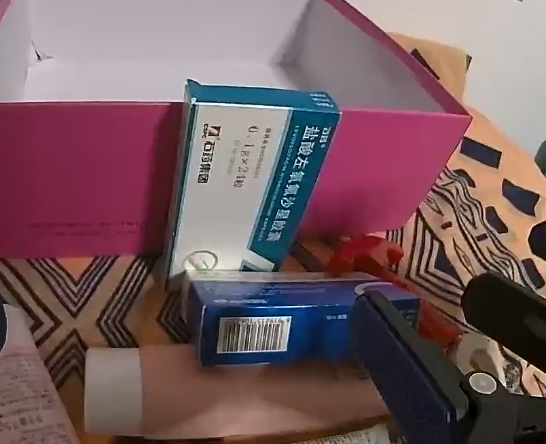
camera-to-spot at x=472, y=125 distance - 50.9 cm
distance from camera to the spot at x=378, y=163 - 24.3 cm
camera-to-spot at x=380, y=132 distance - 22.3 cm
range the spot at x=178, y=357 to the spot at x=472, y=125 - 49.4 cm
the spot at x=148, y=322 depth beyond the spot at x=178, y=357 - 3.7 cm
